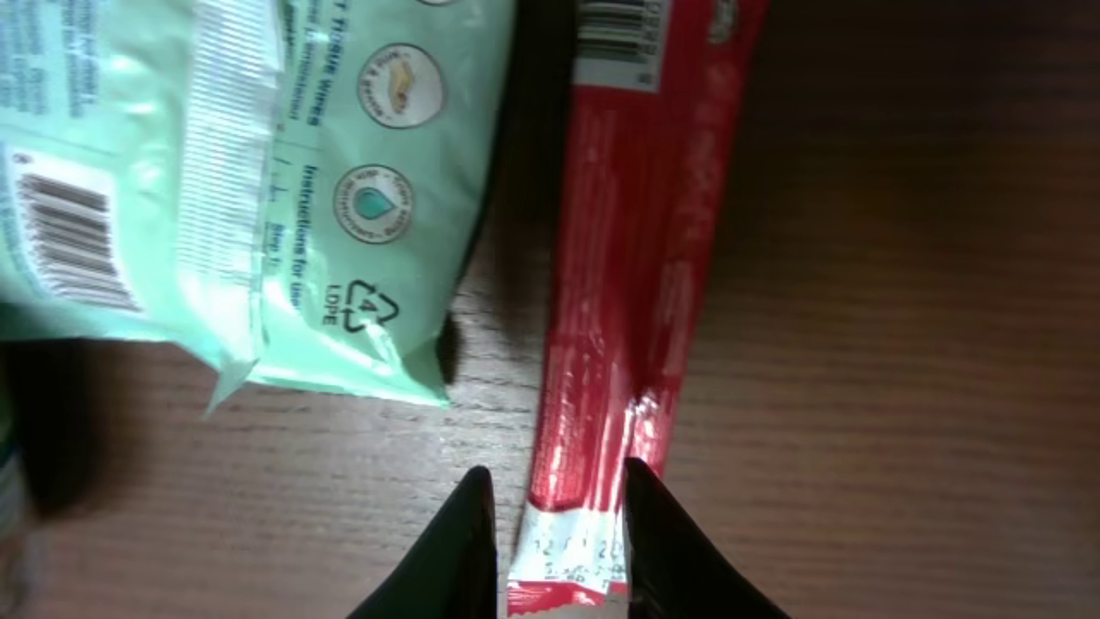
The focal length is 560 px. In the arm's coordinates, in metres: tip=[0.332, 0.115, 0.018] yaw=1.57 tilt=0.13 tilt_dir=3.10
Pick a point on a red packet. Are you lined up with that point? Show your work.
Red packet: at (662, 49)
Where the gripper would land: (544, 454)
Offset right in the picture ≈ 0.018 m
Offset up in the picture ≈ 0.074 m
Picture right, in the arm's axes = (cos(yaw), sin(yaw)) = (cos(1.57), sin(1.57)) = (0.001, 1.000)
Picture up, in the arm's axes = (-sin(yaw), cos(yaw)) = (-1.000, 0.001)
Move = offset right × picture right + offset up × picture up = 0.018 × (0.001, 1.000) + 0.074 × (-1.000, 0.001) = (-0.074, 0.018) m
Goal = tip + move = (0.332, 0.115) + (-0.074, 0.018) = (0.258, 0.133) m
Distance to move = √((-0.074)² + 0.018²) = 0.076 m
Lined up (within 0.02 m)? 0.076 ≥ 0.02, so no
